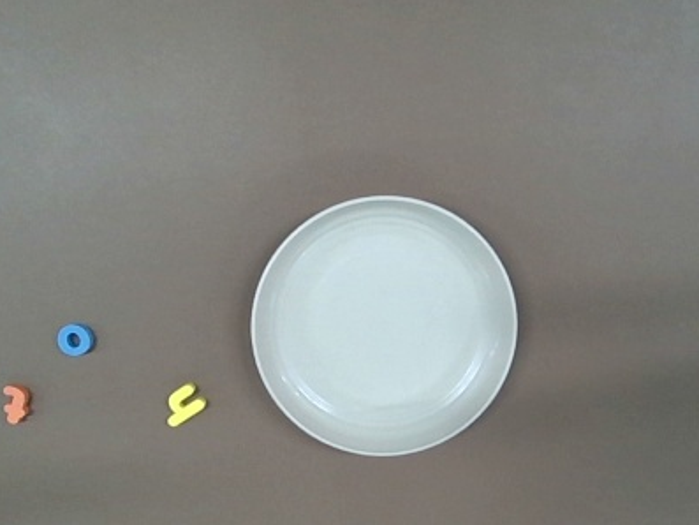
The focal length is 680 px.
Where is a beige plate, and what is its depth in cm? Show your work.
Pixel: (384, 325)
Endpoints: (250, 325), (516, 325)
Size in pixels = 516 − 250 = 266 px
Physical size ≈ 19.9 cm
Distance = focal length × physical size / size in pixels = 680 × 19.9 / 266 = 50.9 cm
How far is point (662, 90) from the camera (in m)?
0.498
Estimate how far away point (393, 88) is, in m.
0.495
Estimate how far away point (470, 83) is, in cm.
49.5
